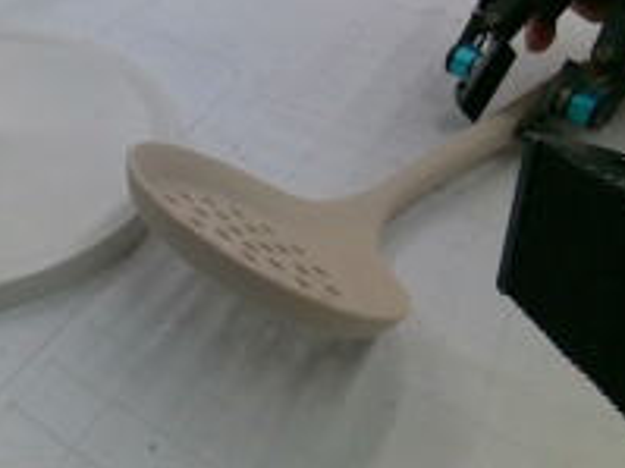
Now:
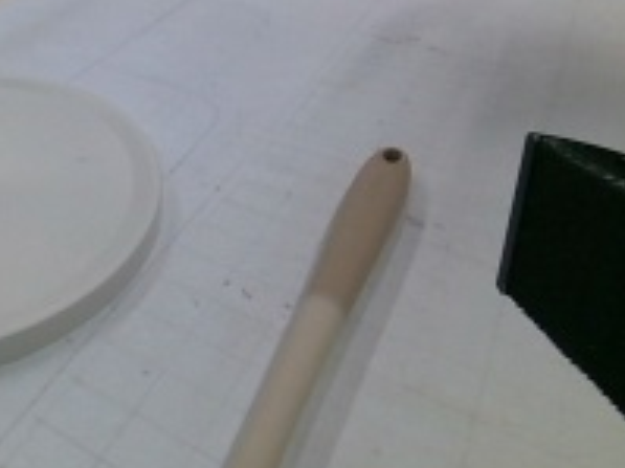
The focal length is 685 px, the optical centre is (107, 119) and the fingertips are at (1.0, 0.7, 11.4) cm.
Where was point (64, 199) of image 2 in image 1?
[80, 150]
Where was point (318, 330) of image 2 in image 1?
[332, 289]
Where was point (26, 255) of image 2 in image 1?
[41, 203]
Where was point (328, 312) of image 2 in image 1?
[344, 270]
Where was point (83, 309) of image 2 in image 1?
[97, 256]
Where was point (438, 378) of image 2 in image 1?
[454, 338]
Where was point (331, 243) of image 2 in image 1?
[349, 204]
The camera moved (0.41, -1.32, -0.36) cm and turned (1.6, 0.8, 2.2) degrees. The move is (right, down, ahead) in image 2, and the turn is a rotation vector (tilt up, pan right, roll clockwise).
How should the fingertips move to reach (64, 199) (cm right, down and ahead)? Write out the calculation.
Same point in image 1: (80, 150)
Lens distortion: small
With the camera's turn undone = (80, 150) rotated by (-1.6, -0.8, -2.2) degrees = (72, 170)
Disparity in y = 170 - 199 = -29 px
Pixels from centre = 170 - 119 = 51 px
Depth = (focal length * move down - pixels from centre * move ahead) / disparity = (685 * (-1.32) - 51 * (-0.36)) / (-29) = (-904.2 - (-18.36)) / (-29) = -885.84 / (-29) = 30.5 cm
Right of the camera = (x - centre x) * depth / focal length = (64 - 107) * 30.5 / 685 = -1.9 cm
Down from the camera = (y - centre y) * depth / focal length = (199 - 119) * 30.5 / 685 = 3.6 cm
Offset = (right, down, depth) - fingertips = (-1.9, 3.6, 30.5) - (1.0, 0.7, 11.4) = (-2.9, 2.9, 19.1) cm
Between the fingers? no
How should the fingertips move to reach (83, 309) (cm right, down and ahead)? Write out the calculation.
Same point in image 1: (97, 256)
Lens distortion: small
With the camera's turn undone = (97, 256) rotated by (-1.6, -0.8, -2.2) degrees = (93, 277)
Disparity in y = 277 - 309 = -32 px
Pixels from centre = 277 - 119 = 158 px
Depth = (focal length * move down - pixels from centre * move ahead) / disparity = (685 * (-1.32) - 158 * (-0.36)) / (-32) = (-904.2 - (-56.88)) / (-32) = -847.32 / (-32) = 26.5 cm
Right of the camera = (x - centre x) * depth / focal length = (83 - 107) * 26.5 / 685 = -0.9 cm
Down from the camera = (y - centre y) * depth / focal length = (309 - 119) * 26.5 / 685 = 7.4 cm
Offset = (right, down, depth) - fingertips = (-0.9, 7.4, 26.5) - (1.0, 0.7, 11.4) = (-1.9, 6.7, 15.1) cm
Between the fingers? no
